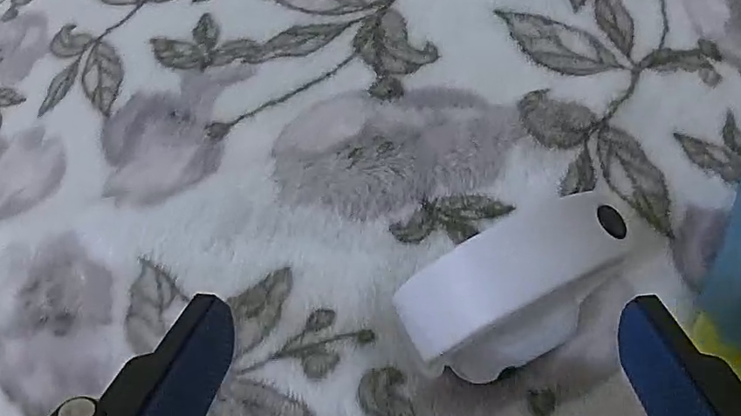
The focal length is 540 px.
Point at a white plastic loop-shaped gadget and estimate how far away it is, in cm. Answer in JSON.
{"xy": [501, 298], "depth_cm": 11.0}
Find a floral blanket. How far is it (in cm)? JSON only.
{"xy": [253, 43], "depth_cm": 19.9}
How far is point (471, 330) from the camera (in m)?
0.11
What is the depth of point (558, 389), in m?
0.14
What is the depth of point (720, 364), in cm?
8.2
